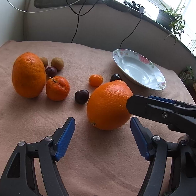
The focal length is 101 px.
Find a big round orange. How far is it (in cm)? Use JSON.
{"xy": [109, 106], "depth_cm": 11.4}
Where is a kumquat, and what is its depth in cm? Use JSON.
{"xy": [95, 80], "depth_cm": 19.1}
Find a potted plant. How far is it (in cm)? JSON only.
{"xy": [169, 18], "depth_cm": 38.8}
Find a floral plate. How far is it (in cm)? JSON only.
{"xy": [147, 81], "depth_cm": 27.2}
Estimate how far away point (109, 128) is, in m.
0.12
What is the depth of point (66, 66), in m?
0.21
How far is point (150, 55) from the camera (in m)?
0.54
